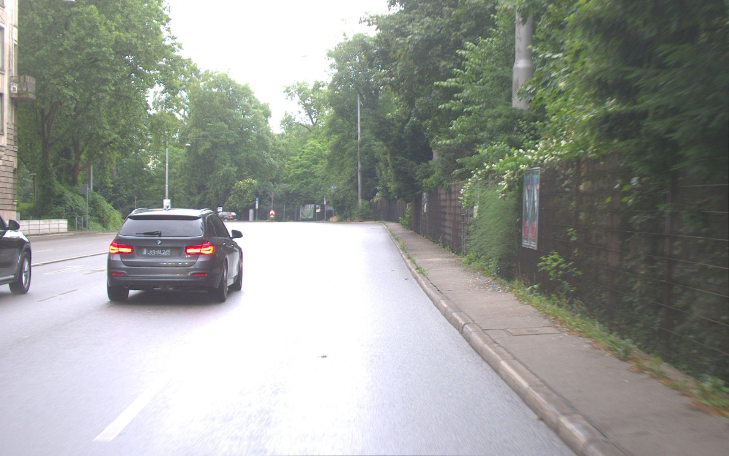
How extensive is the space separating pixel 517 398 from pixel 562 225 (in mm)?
7470

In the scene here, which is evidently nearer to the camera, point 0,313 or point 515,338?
point 515,338

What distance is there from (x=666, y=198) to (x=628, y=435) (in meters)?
4.53

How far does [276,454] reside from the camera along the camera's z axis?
26.5 feet

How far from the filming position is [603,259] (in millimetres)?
14341

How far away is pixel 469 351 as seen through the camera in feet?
44.9

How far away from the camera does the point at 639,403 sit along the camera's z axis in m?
9.14

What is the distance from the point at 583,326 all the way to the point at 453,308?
4.94 meters

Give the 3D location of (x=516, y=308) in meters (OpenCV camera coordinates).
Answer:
(2.03, 1.12, 17.11)

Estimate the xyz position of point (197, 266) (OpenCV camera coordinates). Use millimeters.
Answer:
(-2364, 615, 18715)

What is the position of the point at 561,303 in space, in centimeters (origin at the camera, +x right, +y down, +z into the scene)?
(248, 99, 1616)

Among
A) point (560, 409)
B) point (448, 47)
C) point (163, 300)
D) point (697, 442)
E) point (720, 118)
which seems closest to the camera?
point (697, 442)

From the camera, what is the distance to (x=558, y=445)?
27.9 feet

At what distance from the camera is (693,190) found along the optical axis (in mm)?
10645

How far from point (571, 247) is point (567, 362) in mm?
5619

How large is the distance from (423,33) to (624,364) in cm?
2818

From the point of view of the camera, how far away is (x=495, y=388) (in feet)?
36.4

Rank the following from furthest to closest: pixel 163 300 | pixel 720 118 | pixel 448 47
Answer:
1. pixel 448 47
2. pixel 163 300
3. pixel 720 118

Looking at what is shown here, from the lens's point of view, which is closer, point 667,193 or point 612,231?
point 667,193

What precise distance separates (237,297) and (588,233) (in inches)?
286

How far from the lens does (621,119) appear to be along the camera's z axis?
11627 mm

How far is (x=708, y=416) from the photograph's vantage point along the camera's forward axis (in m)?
8.39

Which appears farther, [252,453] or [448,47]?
[448,47]
